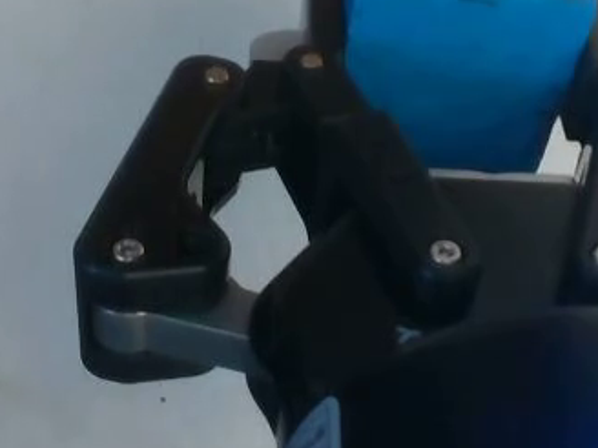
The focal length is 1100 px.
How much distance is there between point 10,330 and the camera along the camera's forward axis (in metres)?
0.579

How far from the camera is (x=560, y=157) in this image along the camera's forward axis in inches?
18.88

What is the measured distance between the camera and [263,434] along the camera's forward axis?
607 mm

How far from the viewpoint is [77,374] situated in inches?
23.40

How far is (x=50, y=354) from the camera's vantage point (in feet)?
1.924

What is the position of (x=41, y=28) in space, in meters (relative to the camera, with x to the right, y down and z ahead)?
(-0.109, -0.083, 0.467)

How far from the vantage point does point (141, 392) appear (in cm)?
59.7

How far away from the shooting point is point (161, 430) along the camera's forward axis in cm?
61.3

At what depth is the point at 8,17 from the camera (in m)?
0.466

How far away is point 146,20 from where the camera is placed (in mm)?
460

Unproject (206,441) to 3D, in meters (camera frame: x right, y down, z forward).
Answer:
(-0.050, 0.119, 0.614)
